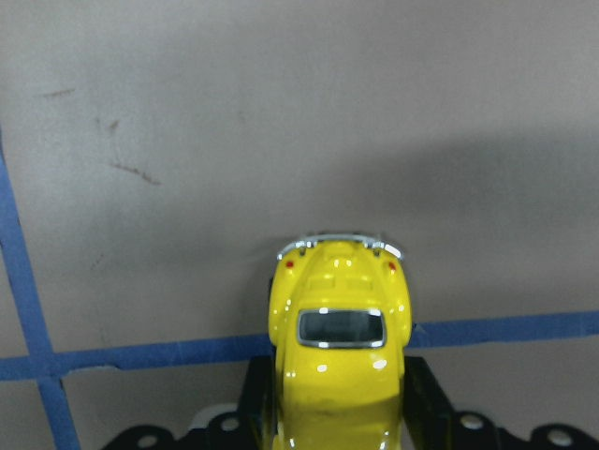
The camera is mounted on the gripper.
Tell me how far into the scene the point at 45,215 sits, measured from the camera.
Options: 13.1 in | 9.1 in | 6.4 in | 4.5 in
6.4 in
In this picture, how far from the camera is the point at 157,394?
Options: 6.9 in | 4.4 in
6.9 in
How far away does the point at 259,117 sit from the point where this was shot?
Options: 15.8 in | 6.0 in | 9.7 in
6.0 in
